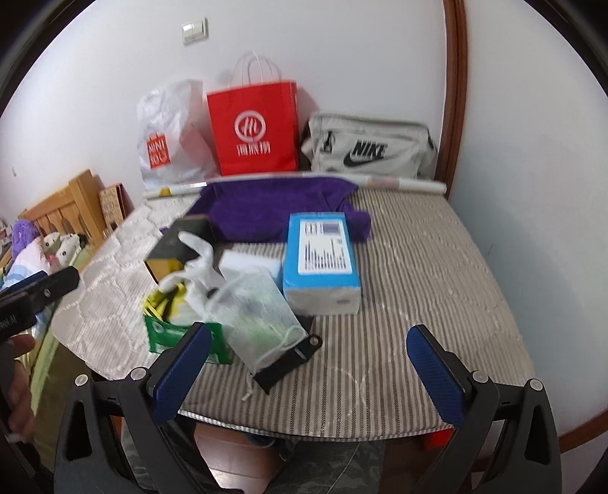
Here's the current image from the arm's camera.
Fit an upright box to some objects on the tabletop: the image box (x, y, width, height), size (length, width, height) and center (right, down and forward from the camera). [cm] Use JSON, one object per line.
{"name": "blue and white box", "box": [283, 213, 78, 102], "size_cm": [14.8, 8.9, 6.2], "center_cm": [2.3, 2.3, 32.8]}

